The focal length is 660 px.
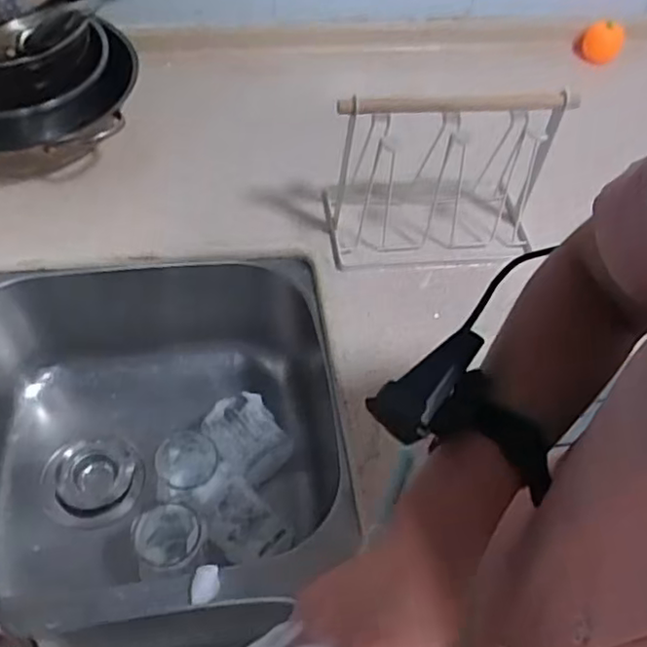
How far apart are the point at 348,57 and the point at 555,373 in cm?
73.2

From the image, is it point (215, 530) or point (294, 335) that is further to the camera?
point (294, 335)

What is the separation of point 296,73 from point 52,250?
47.2 cm

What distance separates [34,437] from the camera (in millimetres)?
782

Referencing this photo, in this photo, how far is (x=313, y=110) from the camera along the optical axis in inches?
38.76

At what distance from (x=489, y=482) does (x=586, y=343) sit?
4.93 inches

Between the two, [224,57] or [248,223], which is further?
[224,57]

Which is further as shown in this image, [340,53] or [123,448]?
[340,53]

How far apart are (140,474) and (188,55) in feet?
1.974

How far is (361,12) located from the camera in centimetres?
108.5

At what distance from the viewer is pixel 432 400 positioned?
371 millimetres

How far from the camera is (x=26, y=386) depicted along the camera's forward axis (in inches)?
31.01

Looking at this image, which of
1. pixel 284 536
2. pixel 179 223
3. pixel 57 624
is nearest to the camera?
pixel 57 624

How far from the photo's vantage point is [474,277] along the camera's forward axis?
740 millimetres

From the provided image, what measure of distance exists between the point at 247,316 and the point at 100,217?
0.214 m

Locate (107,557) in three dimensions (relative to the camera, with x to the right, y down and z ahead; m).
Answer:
(-0.230, 0.250, 0.701)

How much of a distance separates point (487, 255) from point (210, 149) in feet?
1.340

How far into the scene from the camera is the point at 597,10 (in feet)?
3.367

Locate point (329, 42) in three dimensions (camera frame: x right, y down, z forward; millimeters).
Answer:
(10, -428, 999)

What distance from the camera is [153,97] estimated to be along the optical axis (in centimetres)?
89.6

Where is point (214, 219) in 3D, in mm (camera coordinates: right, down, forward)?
(-126, -120, 759)

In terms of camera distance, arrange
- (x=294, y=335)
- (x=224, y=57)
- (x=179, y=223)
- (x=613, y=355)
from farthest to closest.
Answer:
(x=224, y=57), (x=294, y=335), (x=179, y=223), (x=613, y=355)

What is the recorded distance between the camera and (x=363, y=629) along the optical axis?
30.4 cm
